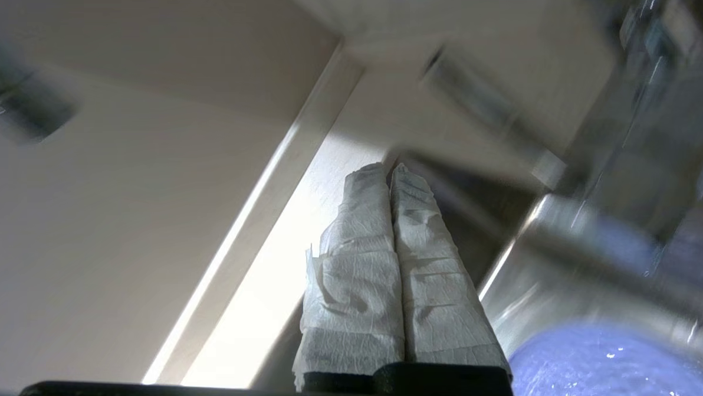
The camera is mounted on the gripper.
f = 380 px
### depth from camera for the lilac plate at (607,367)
32.5 cm

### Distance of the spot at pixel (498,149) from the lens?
28.2 cm

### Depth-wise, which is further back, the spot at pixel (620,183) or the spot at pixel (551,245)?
The spot at pixel (551,245)

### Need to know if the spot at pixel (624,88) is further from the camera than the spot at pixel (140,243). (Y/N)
N

